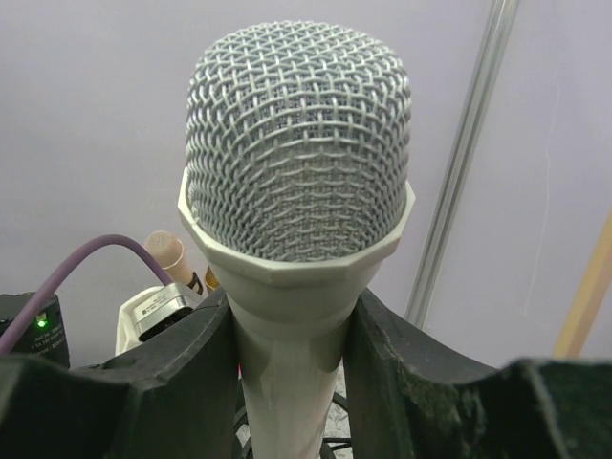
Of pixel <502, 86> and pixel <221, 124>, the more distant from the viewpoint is pixel <502, 86>.
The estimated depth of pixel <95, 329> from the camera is 69.9 cm.
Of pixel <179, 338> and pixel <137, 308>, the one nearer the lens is pixel <179, 338>.
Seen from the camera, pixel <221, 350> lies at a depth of 9.9 cm.
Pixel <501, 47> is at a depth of 74.6 cm.
